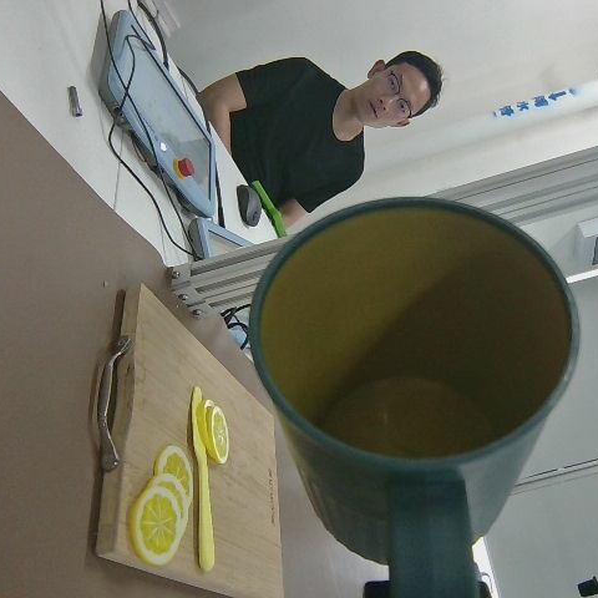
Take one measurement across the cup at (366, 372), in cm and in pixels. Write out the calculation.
True span ≈ 6.8 cm
Edge pixels: (251, 323), (532, 444)
Span in the image = √((532 - 251)² + (444 - 323)²) = 306 px
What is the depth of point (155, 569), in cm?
44.8
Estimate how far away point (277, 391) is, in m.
0.120
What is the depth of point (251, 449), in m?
0.687
